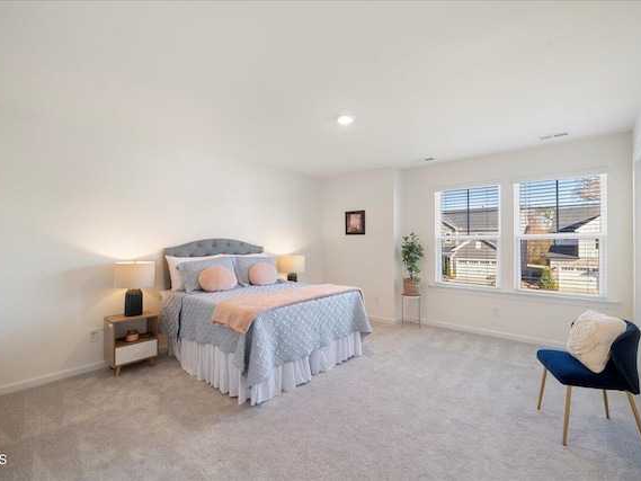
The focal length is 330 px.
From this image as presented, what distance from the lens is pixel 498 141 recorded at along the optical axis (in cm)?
379

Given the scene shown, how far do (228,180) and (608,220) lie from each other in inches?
183

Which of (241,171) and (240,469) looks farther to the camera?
(241,171)

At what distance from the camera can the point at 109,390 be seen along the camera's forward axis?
9.70 ft

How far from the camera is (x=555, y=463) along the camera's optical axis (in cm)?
194

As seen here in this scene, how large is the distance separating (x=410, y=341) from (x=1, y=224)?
4.36 m

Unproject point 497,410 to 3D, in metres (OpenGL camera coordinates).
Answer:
(1.37, -1.32, -2.52)

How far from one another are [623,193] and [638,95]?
52.8 inches

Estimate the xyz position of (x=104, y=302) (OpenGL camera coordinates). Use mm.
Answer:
(-2246, -644, -3497)

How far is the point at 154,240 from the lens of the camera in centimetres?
392

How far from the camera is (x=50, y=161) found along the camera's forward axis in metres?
3.20

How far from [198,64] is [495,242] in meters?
4.09

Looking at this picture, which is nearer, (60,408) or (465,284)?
(60,408)

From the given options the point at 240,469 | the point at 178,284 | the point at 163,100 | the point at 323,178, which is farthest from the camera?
the point at 323,178

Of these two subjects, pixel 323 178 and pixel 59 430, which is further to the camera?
pixel 323 178

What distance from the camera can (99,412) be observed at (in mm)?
2570

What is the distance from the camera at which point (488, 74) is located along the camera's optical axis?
2.29 meters

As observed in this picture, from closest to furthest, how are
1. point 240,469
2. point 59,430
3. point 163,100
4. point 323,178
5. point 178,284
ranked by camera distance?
point 240,469 → point 59,430 → point 163,100 → point 178,284 → point 323,178

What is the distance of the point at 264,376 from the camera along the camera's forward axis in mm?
2605

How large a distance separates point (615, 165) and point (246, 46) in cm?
400

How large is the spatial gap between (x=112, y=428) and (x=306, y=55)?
9.37 feet

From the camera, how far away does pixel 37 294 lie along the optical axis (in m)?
3.12

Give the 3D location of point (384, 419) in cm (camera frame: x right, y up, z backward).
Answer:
(48, -132, -242)
